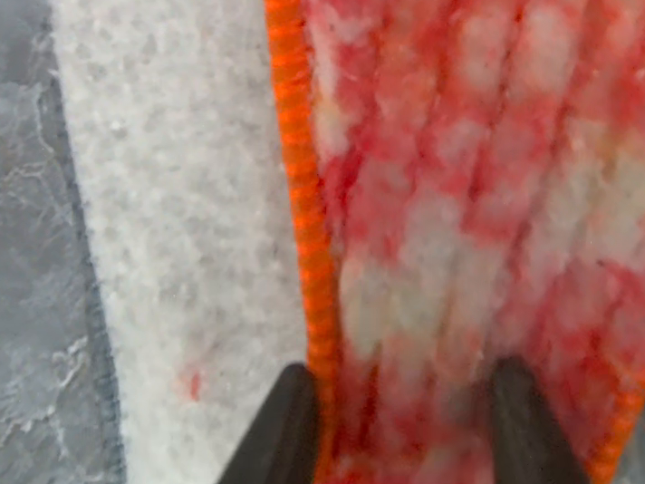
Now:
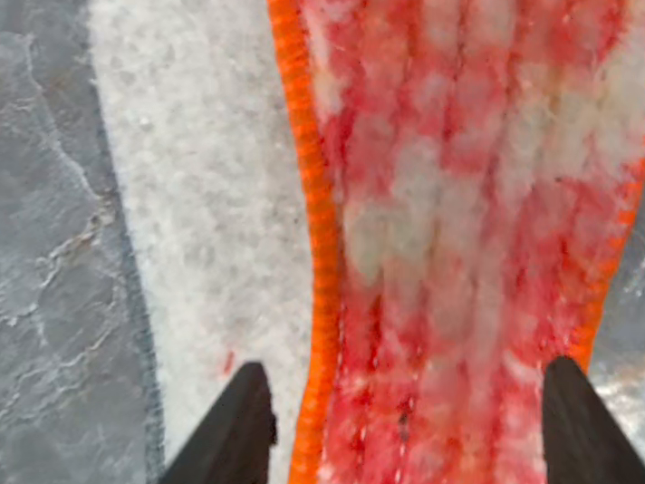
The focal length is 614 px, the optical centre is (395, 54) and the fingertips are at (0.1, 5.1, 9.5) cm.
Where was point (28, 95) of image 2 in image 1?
[37, 159]
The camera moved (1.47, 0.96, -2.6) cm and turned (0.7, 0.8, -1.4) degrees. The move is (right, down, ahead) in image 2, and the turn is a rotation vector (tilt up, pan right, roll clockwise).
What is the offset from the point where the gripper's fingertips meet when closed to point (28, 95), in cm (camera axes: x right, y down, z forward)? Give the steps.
Match in image 1: (37, 159)
Lens distortion: small
Without the rotation = (37, 159) rotated by (-0.7, -0.8, 1.4) degrees = (22, 159)
Shift in y = 159 − 95 = 64 px
Pixels from centre = 159 − 54 = 105 px
Depth = (focal length × move down − pixels from centre × move ahead) ÷ shift = (614 × 0.96 − 105 × (-2.6)) ÷ 64 = (589.44 − (-273)) ÷ 64 = 862.44 ÷ 64 = 13.5 cm
Right of the camera = (x − centre x) × depth ÷ focal length = (28 − 395) × 13.5 ÷ 614 = -8.1 cm
Down from the camera = (y − centre y) × depth ÷ focal length = (95 − 54) × 13.5 ÷ 614 = 0.9 cm
From the fingertips = (right, down, depth) − fingertips = (-8.1, 0.9, 13.5) − (0.1, 5.1, 9.5) = (-8.2, -4.2, 4.0) cm
Between the fingers? no
